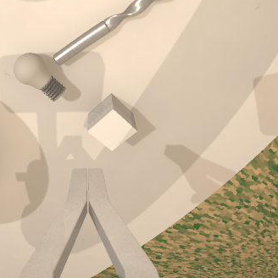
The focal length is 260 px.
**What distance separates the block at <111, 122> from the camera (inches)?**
7.0 in

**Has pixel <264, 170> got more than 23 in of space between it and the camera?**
yes

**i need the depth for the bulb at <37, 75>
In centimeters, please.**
15.5 cm

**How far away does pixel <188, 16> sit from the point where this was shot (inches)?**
6.5 in

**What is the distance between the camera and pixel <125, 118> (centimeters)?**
18.0 cm

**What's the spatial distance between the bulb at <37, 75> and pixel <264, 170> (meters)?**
1.519 m

